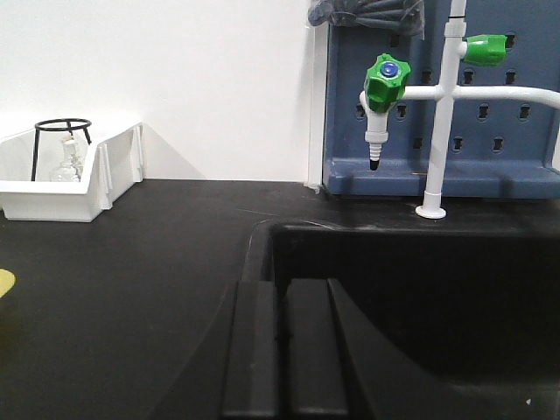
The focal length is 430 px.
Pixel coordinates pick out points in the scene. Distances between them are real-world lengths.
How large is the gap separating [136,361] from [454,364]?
516mm

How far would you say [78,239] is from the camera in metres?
0.589

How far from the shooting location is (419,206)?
2.266 ft

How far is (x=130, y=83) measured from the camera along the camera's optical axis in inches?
30.76

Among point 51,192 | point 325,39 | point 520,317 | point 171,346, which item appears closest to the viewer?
point 171,346

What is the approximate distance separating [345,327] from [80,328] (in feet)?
1.294

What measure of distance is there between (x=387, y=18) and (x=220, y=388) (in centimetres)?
66.2

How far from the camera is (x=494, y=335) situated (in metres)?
0.668

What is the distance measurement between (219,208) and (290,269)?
0.156 m

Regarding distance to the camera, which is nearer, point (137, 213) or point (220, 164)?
point (137, 213)

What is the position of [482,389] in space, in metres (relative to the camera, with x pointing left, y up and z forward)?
(-0.311, -0.306, 0.684)

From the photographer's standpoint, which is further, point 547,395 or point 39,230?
point 547,395

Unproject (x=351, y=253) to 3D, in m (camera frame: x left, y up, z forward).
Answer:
(-0.101, -0.087, 0.637)

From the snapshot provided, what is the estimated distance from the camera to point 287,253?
2.060 ft

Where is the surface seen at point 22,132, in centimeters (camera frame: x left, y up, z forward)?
(40.7, 9.6, 68.5)

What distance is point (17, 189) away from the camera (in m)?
0.605

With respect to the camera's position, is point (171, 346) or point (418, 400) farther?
point (171, 346)

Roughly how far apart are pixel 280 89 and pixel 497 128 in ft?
1.242

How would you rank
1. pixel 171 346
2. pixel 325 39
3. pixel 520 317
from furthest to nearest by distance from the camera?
1. pixel 325 39
2. pixel 520 317
3. pixel 171 346

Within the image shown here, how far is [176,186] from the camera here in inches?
31.20

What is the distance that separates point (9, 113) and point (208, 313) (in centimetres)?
62.7

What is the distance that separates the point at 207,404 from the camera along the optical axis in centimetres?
7.2

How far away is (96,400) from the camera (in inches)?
13.27
